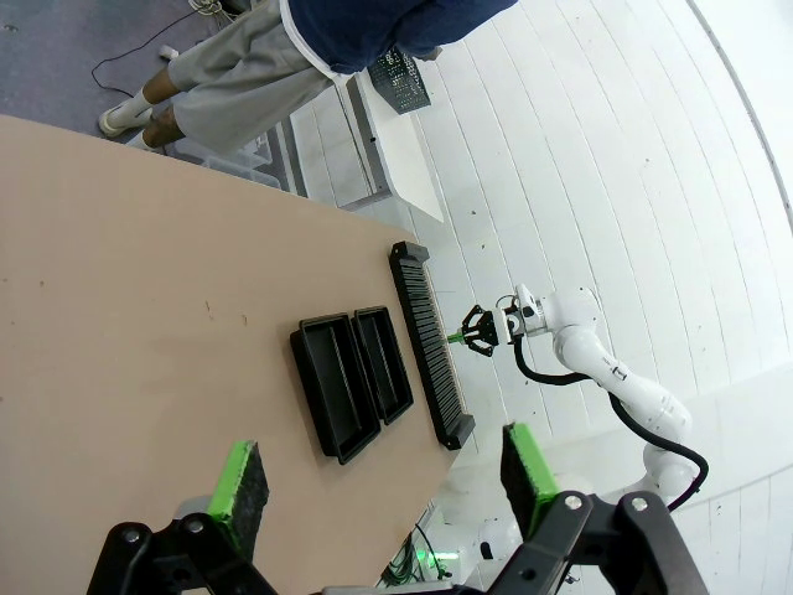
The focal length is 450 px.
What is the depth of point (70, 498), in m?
0.236
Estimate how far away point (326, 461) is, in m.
0.556
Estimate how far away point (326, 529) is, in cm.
50.5
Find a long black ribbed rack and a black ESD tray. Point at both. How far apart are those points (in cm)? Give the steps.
Long black ribbed rack: pixel (452, 424), depth ≈ 100.8 cm
Black ESD tray: pixel (324, 343), depth ≈ 63.5 cm
Gap across the image ≈ 32.5 cm
Depth gap = 100.8 - 63.5 = 37.3 cm
Straight-line distance = √(gap across the image² + depth gap²) = √(32.5² + 37.3²) = 49.5 cm
